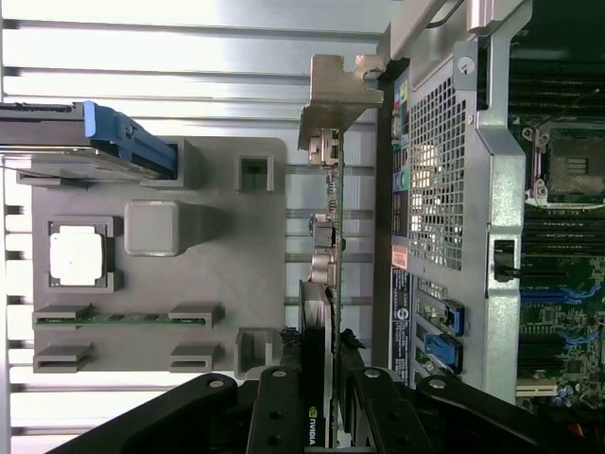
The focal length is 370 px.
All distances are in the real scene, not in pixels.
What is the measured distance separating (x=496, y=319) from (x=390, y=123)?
197mm

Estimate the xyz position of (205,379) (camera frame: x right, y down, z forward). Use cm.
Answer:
(-2.6, 4.1, 10.2)

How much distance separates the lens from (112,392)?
1.106 feet

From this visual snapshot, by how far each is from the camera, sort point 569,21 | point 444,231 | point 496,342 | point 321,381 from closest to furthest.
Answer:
point 321,381
point 496,342
point 444,231
point 569,21

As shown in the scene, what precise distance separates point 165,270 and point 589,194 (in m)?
0.382

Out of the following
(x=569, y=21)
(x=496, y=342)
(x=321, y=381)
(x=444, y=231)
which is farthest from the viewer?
(x=569, y=21)

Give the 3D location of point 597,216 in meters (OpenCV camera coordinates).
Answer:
(0.265, -0.014, 0.329)

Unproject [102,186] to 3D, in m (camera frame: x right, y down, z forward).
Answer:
(-0.172, -0.038, 0.319)

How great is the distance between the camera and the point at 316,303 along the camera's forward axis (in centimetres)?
14.5

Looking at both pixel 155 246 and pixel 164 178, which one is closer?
pixel 155 246

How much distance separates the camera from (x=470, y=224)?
19.0 cm

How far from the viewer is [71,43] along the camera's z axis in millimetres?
322

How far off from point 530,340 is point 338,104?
1.056 ft

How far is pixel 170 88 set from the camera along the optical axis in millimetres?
327

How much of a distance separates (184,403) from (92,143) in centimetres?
13.9

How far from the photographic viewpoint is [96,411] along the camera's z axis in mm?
337

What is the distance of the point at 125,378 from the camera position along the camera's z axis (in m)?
0.337

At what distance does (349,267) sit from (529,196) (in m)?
0.171

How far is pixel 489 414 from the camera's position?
3.46 inches

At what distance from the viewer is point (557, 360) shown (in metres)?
0.333

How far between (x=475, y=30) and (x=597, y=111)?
22.6 cm

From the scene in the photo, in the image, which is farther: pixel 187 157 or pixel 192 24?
pixel 192 24

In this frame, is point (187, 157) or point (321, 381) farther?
point (187, 157)
